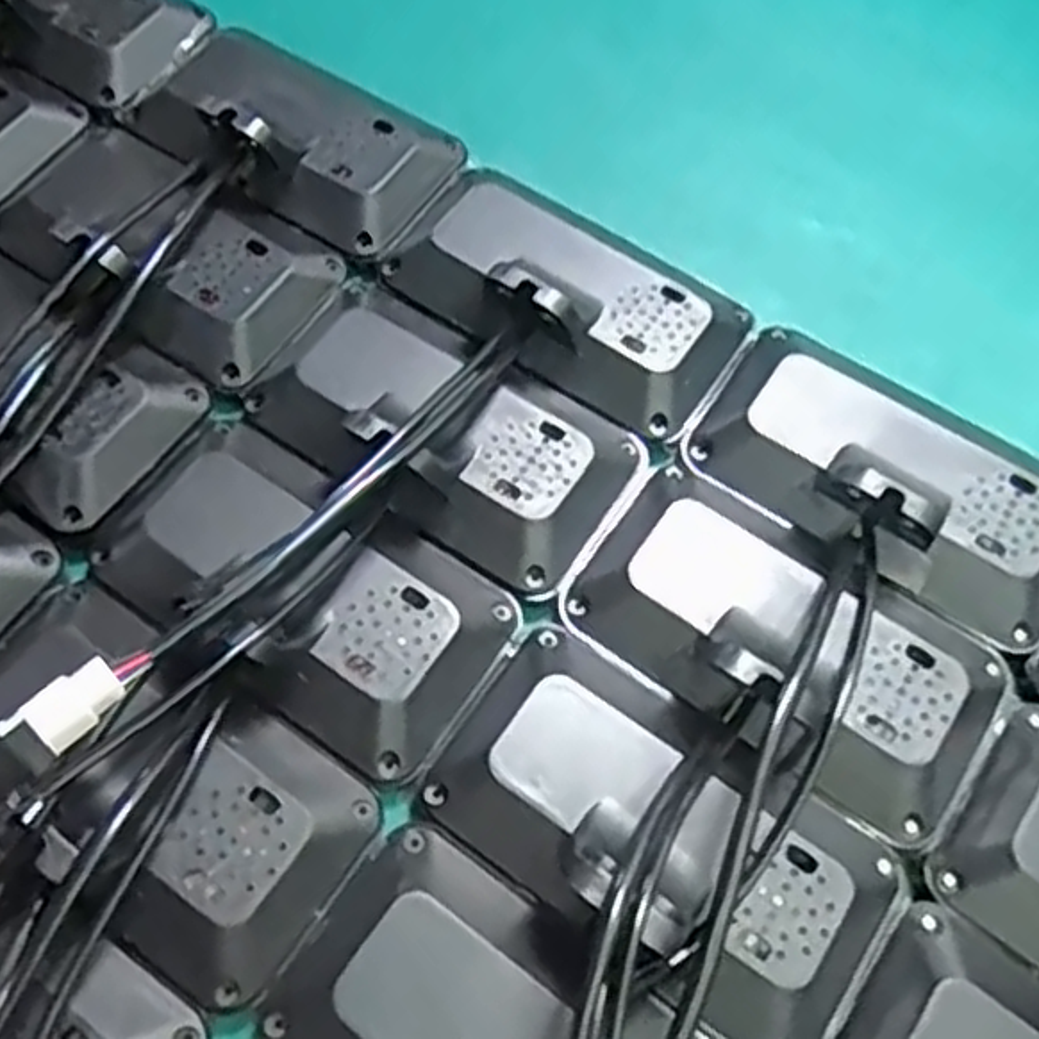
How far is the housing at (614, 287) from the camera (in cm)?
48.6
